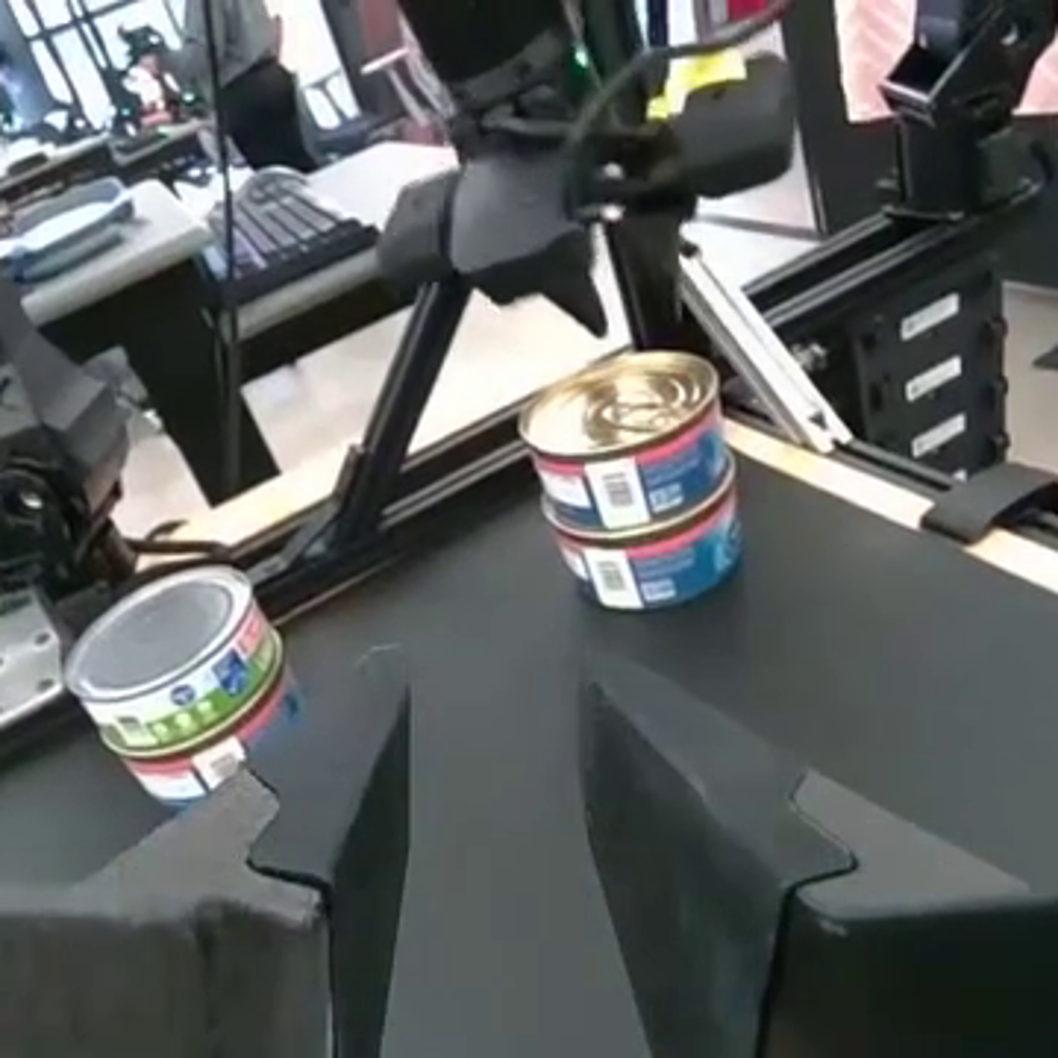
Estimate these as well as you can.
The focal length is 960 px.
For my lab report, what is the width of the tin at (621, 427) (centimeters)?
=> 7.8 cm
